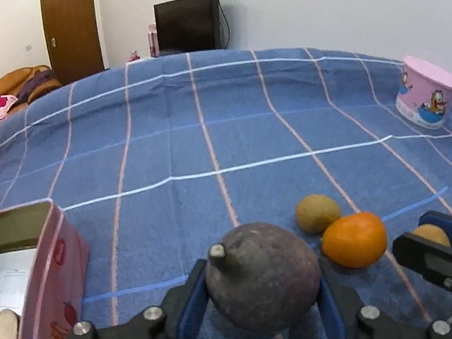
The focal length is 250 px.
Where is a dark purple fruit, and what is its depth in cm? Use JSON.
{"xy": [263, 277], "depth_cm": 8.6}
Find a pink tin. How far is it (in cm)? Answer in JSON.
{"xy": [428, 89], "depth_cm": 26.1}
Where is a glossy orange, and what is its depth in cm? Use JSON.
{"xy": [355, 240], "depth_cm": 13.1}
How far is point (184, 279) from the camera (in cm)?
13.8
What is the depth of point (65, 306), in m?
0.102
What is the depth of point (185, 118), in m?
0.275
